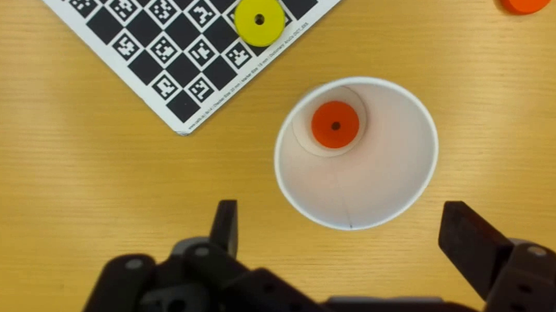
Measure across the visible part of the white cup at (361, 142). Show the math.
Actual size ≈ 8.6 cm
Edge pixels: (312, 220), (399, 85)
Size in the image = √((399 - 312)² + (220 - 85)²) = 161 px
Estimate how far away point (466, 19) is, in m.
0.289
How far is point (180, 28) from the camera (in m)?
0.283
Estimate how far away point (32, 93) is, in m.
0.310
